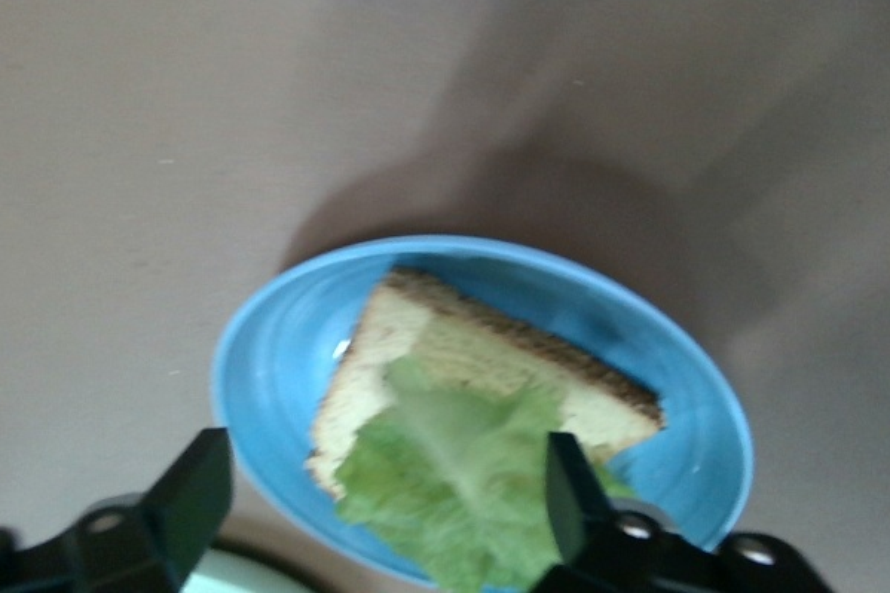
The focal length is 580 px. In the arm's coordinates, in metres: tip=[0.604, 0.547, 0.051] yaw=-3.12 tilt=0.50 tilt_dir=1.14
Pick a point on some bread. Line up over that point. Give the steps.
Bread: at (476, 347)
Spot straight below the gripper: (422, 362)
Error right in the picture ~ 0.017 m
Error up in the picture ~ 0.007 m
Picture right, in the arm's axes = (cos(yaw), sin(yaw)) = (cos(-3.12), sin(-3.12)) = (-1.000, -0.022)
Picture up, in the arm's axes = (-sin(yaw), cos(yaw)) = (0.022, -1.000)
Move = error right * picture right + error up * picture up = 0.017 * (-1.000, -0.022) + 0.007 * (0.022, -1.000) = (-0.017, -0.007) m
New position = tip + move = (0.604, 0.547) + (-0.017, -0.007) = (0.587, 0.540) m
Length of the move = sqrt((-0.017)**2 + (-0.007)**2) = 0.018 m
Lined up before moving (within 0.02 m)? 0.018 < 0.02, so yes
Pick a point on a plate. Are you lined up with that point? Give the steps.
Plate: at (284, 341)
Spot straight below the gripper: (422, 362)
Error right in the picture ~ -0.056 m
Error up in the picture ~ -0.012 m, after correcting for the viewing angle (in raw pixels, the point is above the landing spot)
Picture right, in the arm's axes = (cos(yaw), sin(yaw)) = (cos(-3.12), sin(-3.12)) = (-1.000, -0.022)
Picture up, in the arm's axes = (-sin(yaw), cos(yaw)) = (0.022, -1.000)
Move = error right * picture right + error up * picture up = -0.056 * (-1.000, -0.022) + (-0.012) * (0.022, -1.000) = (0.056, 0.013) m
New position = tip + move = (0.604, 0.547) + (0.056, 0.013) = (0.660, 0.560) m
Length of the move = sqrt(0.056**2 + 0.013**2) = 0.057 m
Lined up (within 0.02 m)? 0.057 >= 0.02, so no
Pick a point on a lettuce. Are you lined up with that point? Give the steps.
Lettuce: at (443, 473)
Spot straight below the gripper: (422, 362)
Error right in the picture ~ 0.010 m
Error up in the picture ~ -0.039 m
Picture right, in the arm's axes = (cos(yaw), sin(yaw)) = (cos(-3.12), sin(-3.12)) = (-1.000, -0.022)
Picture up, in the arm's axes = (-sin(yaw), cos(yaw)) = (0.022, -1.000)
Move = error right * picture right + error up * picture up = 0.010 * (-1.000, -0.022) + (-0.039) * (0.022, -1.000) = (-0.011, 0.039) m
New position = tip + move = (0.604, 0.547) + (-0.011, 0.039) = (0.593, 0.586) m
Length of the move = sqrt((-0.011)**2 + 0.039**2) = 0.041 m
Lined up (within 0.02 m)? 0.041 >= 0.02, so no
